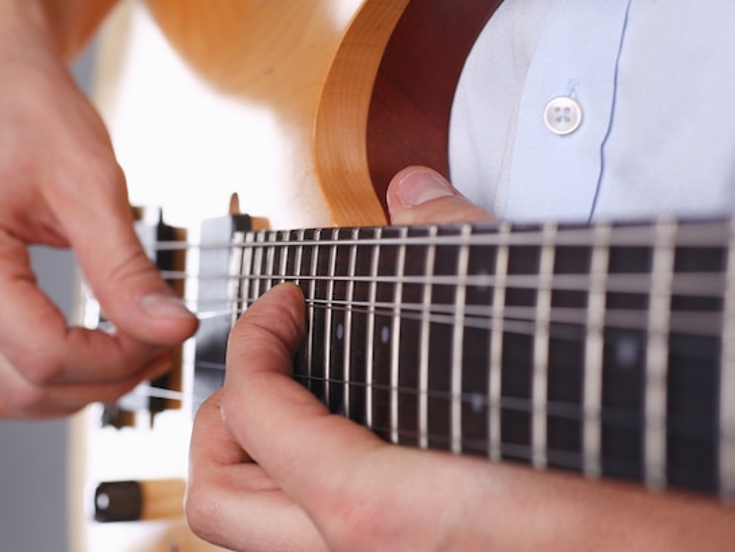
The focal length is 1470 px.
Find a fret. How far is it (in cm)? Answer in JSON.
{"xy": [658, 359], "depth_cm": 26.9}
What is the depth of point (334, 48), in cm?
39.9
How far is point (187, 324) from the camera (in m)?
0.39
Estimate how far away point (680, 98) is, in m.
0.35
